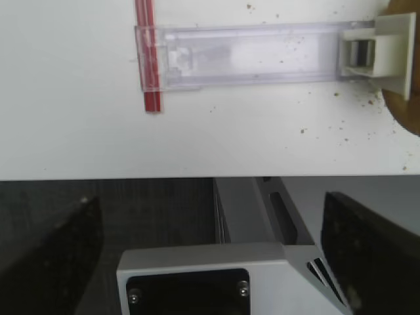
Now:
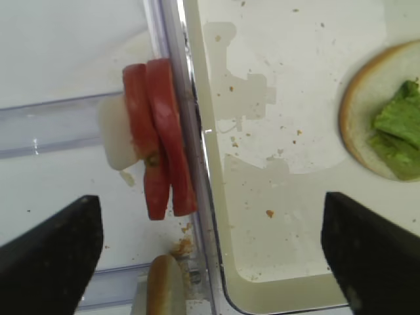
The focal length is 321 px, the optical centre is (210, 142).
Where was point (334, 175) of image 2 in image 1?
out of view
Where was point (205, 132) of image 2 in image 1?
out of view
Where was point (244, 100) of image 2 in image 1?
out of view
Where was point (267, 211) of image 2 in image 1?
out of view
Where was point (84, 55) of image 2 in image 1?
out of view
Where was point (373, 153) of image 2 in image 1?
out of view
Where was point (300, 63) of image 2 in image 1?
out of view
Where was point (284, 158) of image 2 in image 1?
out of view
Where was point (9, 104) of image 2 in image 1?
out of view
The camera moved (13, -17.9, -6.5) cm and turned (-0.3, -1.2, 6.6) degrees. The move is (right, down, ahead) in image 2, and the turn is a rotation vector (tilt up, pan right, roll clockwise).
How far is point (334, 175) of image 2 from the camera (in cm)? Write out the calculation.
Same point in image 1: out of view, so can't triangulate
Depth ≈ 23.3 cm
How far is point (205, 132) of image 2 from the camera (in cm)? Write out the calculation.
Same point in image 1: out of view, so can't triangulate
Depth ≈ 22.2 cm
